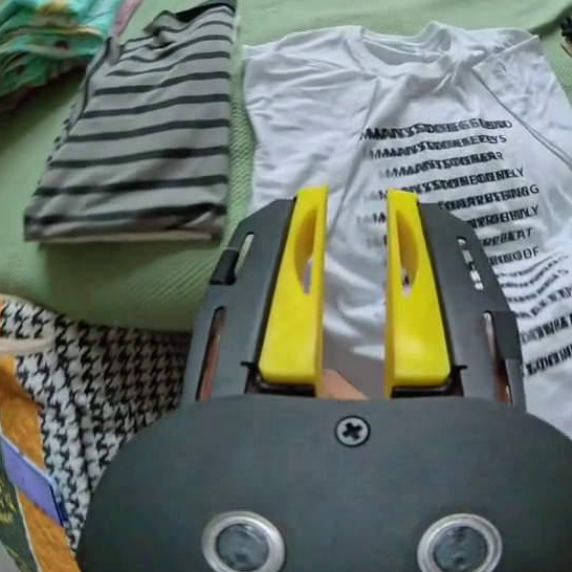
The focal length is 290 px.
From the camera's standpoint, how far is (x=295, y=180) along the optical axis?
296 millimetres

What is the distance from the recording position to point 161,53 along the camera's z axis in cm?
31.1

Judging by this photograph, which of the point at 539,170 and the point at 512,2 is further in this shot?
the point at 512,2

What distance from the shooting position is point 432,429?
5.1cm

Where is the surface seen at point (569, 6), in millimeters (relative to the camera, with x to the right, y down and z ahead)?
(591, -576, 214)

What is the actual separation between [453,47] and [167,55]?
16.02 inches

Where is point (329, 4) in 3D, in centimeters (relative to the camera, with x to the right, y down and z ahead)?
(4.3, -44.5, 32.3)

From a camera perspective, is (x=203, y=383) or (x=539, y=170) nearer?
(x=203, y=383)

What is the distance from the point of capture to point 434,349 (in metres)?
0.07

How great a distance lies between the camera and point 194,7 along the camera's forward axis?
1.015ft

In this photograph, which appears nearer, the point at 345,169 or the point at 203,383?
the point at 203,383

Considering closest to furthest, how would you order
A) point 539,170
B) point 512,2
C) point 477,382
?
1. point 477,382
2. point 539,170
3. point 512,2

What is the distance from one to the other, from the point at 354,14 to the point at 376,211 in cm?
34.0

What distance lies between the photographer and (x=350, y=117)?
0.950 ft

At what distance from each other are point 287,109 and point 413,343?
0.31 metres

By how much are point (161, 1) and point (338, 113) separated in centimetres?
55.0

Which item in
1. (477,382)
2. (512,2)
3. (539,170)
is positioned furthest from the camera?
(512,2)

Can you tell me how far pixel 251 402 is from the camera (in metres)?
0.06

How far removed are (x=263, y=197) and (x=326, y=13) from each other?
0.33 meters

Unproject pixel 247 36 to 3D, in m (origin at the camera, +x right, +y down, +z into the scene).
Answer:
(-0.080, -0.357, 0.332)

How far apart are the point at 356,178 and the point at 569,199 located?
0.27 metres

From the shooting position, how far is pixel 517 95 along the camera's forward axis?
0.830 ft

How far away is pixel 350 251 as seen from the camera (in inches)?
11.27
